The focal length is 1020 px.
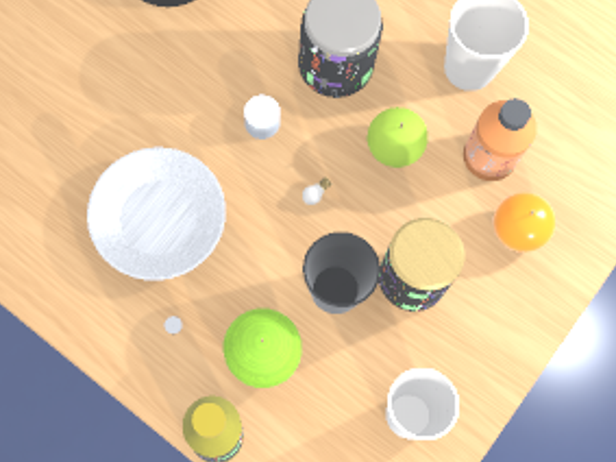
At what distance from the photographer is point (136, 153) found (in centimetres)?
112.6

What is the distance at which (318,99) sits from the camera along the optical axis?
117.9 centimetres

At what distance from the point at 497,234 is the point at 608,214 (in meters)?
0.14

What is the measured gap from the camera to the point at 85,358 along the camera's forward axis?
1084mm

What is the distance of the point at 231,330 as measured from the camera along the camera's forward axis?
1.04m

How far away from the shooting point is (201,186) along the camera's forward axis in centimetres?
112.9

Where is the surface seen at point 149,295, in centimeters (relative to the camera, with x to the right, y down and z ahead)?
(-17.3, 7.0, 110.6)

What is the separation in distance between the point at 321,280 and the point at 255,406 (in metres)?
0.15

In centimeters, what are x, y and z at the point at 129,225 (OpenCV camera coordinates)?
(-19.8, -0.6, 112.3)

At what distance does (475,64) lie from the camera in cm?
110.3

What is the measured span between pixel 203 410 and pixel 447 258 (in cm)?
28.6

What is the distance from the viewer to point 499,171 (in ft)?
3.69

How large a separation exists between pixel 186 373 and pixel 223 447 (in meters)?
0.16

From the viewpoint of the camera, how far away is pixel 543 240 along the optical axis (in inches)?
43.13
